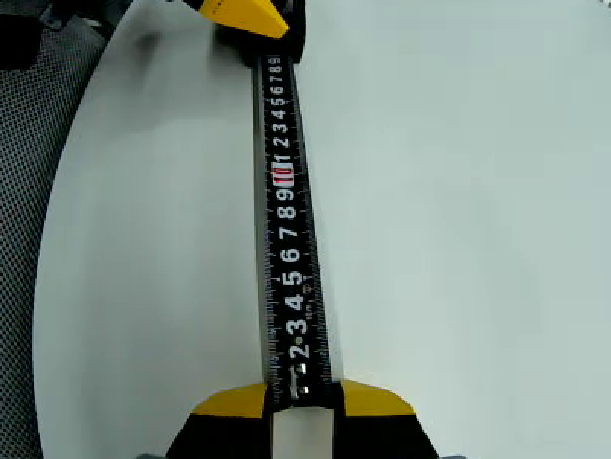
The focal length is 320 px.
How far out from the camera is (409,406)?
3.27 inches

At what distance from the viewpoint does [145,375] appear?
129mm

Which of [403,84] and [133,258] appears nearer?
[133,258]

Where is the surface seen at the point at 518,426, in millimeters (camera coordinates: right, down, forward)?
(109, 102, 116)

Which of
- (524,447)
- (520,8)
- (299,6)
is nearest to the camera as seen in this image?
(524,447)

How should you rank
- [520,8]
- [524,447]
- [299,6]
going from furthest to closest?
1. [520,8]
2. [299,6]
3. [524,447]

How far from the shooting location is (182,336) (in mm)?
137

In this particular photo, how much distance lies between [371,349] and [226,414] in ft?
0.243

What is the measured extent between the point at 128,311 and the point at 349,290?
0.356 feet

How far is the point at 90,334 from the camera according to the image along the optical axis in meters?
0.135

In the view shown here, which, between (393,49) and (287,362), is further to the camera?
(393,49)

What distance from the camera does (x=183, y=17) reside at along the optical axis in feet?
0.753

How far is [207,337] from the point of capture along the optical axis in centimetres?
13.6

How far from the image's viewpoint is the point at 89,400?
4.82 inches

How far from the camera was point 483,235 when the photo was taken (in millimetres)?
151

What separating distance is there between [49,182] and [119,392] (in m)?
0.174

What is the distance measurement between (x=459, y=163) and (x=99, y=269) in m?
0.207

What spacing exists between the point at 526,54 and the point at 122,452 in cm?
40.3

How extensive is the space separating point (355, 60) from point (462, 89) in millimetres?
76

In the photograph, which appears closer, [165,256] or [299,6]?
[165,256]

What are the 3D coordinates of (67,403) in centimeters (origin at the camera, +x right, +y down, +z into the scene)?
(-12.8, 9.5, 12.0)

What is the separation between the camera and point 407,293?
14.2 cm

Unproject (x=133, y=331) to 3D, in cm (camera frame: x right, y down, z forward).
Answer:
(-8.4, 5.0, 13.7)
